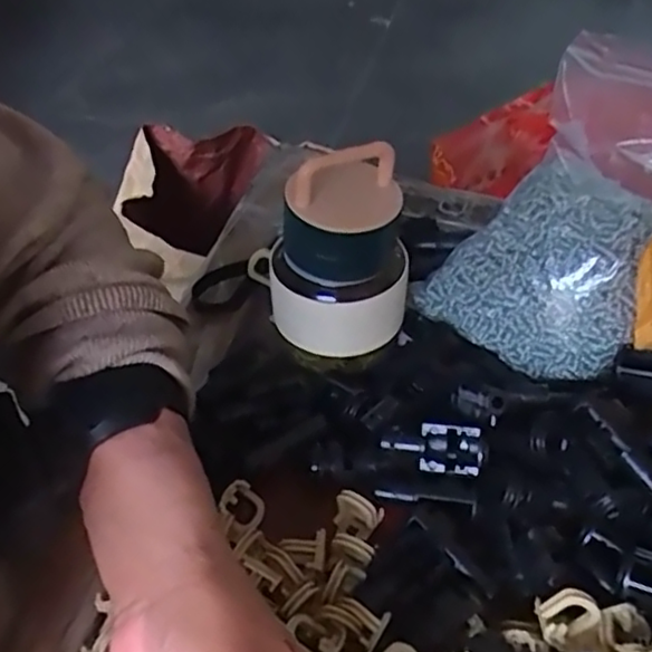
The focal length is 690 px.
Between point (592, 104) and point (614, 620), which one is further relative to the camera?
point (592, 104)

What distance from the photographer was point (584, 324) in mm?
366

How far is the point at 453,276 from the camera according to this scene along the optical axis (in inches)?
16.08

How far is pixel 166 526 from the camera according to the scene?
0.813 ft

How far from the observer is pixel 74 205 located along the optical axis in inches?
12.33

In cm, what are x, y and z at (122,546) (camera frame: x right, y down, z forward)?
(-7.5, 8.1, 25.2)

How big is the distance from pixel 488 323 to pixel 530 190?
0.267ft

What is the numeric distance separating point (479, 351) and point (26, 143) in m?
0.266

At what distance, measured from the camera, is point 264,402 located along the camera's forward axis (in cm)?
38.2

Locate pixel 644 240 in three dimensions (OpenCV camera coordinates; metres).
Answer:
(0.166, -0.045, 0.358)

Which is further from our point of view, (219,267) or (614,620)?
(219,267)

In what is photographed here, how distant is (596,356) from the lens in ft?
1.208

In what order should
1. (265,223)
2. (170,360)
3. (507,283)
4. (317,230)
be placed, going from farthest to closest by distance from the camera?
(265,223), (507,283), (317,230), (170,360)

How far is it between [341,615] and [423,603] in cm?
4.1

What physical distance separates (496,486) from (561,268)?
120 mm

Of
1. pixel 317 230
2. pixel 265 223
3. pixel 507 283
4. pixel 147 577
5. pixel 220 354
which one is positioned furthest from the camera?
pixel 265 223

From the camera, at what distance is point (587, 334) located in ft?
1.206

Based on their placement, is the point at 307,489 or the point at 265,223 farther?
the point at 265,223

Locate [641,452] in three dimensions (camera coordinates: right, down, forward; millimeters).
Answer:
(148, 60, 323)

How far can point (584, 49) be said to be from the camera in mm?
363

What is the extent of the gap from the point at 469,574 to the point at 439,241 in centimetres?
20.8

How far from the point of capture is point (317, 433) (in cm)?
37.2

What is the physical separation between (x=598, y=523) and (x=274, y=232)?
27.7 cm
